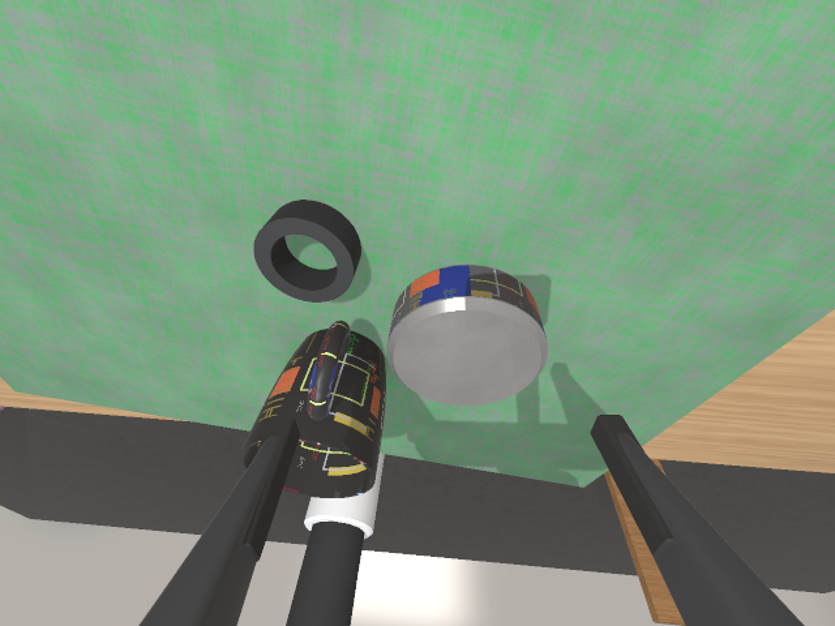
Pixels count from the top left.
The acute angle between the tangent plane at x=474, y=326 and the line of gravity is 90 deg.
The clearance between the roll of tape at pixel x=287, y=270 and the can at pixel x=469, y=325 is 28 millimetres.
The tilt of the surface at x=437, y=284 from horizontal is 90 deg.
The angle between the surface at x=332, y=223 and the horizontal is 89 deg.
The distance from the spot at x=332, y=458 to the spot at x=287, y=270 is 124 millimetres.
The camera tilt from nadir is 42 deg.
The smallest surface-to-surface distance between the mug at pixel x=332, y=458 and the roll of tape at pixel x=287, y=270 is 11 millimetres.
